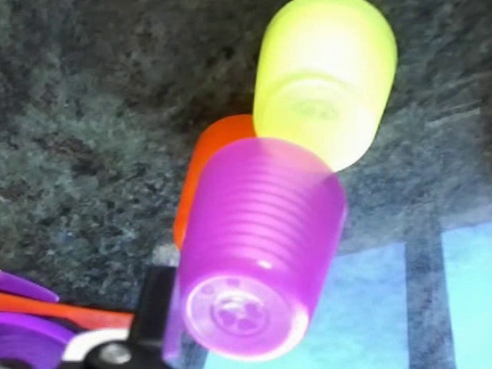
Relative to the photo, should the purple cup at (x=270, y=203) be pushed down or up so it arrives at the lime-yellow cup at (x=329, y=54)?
up
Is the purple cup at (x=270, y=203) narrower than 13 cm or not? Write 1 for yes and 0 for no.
1
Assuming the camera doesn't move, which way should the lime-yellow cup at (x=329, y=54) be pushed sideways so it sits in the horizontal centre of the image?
left
